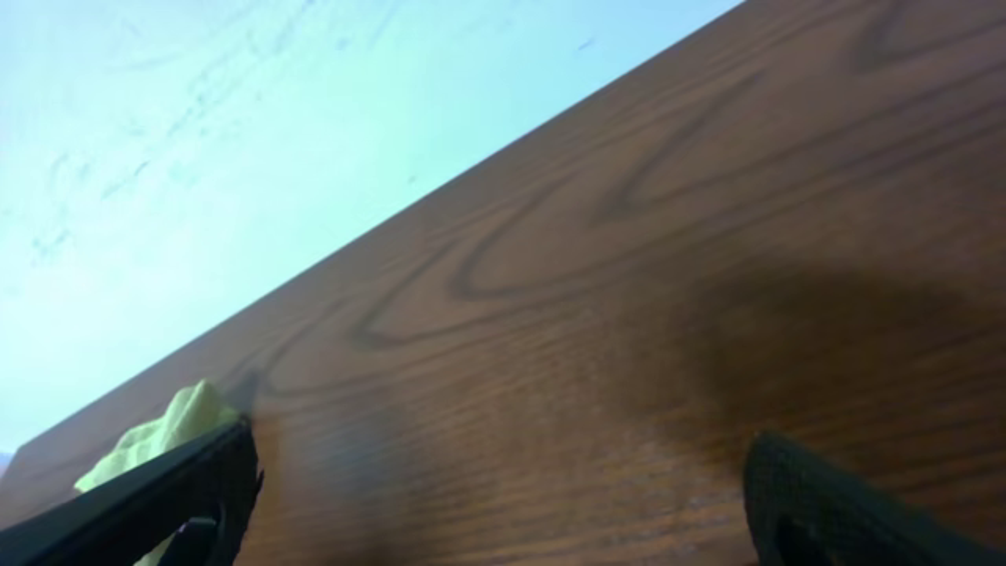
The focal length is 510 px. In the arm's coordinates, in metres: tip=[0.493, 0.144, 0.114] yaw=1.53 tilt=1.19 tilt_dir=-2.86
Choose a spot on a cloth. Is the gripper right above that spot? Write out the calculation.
Cloth: at (197, 414)
Where the gripper would land: (717, 556)
Error right in the picture: about -0.327 m
Error up in the picture: about 0.113 m
Picture right, in the arm's axes = (cos(yaw), sin(yaw)) = (cos(1.53), sin(1.53)) = (0.041, 0.999)
Picture up, in the arm's axes = (-sin(yaw), cos(yaw)) = (-0.999, 0.041)
Move = error right * picture right + error up * picture up = -0.327 * (0.041, 0.999) + 0.113 * (-0.999, 0.041) = (-0.126, -0.322) m
New position = tip + move = (0.493, 0.144) + (-0.126, -0.322) = (0.367, -0.178) m
Distance to move = sqrt((-0.126)^2 + (-0.322)^2) = 0.346 m
Lined up (within 0.02 m)? 0.346 >= 0.02, so no
